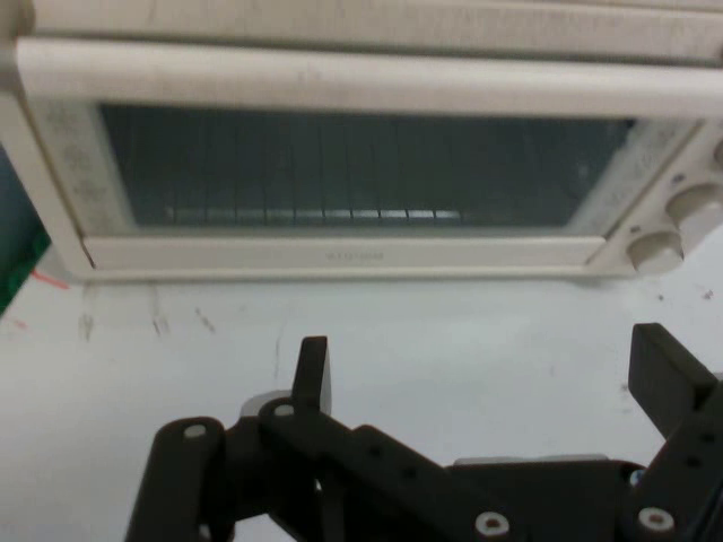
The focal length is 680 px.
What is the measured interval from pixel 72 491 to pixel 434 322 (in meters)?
0.309

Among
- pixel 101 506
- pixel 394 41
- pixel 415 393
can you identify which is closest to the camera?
pixel 394 41

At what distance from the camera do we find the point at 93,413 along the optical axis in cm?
52.1

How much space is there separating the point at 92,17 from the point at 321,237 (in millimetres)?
238

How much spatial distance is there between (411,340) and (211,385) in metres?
0.169

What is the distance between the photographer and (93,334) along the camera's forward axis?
552 mm

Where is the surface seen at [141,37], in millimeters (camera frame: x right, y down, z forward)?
(-106, -112, 332)

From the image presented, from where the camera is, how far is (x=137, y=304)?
1.868ft

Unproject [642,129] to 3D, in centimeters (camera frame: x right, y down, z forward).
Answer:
(18.1, -9.2, 44.7)

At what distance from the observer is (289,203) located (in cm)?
60.3

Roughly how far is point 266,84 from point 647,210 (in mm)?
333

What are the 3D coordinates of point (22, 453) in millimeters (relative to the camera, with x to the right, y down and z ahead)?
(-247, 133, 501)

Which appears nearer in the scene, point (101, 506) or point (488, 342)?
point (101, 506)

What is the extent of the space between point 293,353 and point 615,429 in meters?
0.273

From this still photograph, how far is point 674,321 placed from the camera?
0.628 meters

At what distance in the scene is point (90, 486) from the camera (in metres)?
0.497

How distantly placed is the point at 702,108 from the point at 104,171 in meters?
0.358

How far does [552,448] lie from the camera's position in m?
0.553

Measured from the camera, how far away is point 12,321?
55.0cm

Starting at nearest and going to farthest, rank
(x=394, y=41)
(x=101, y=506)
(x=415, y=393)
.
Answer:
1. (x=394, y=41)
2. (x=101, y=506)
3. (x=415, y=393)

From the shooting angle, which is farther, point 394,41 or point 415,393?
point 415,393

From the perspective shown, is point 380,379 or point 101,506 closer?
point 101,506

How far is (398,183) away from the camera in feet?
2.043
